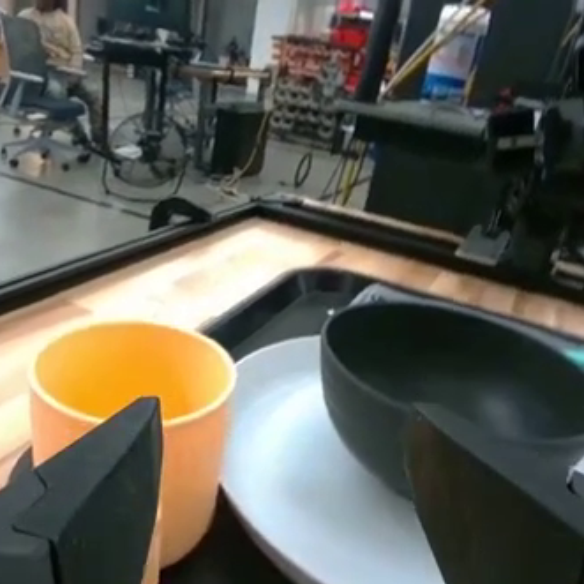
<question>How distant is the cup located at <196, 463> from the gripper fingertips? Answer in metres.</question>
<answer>0.125 metres</answer>
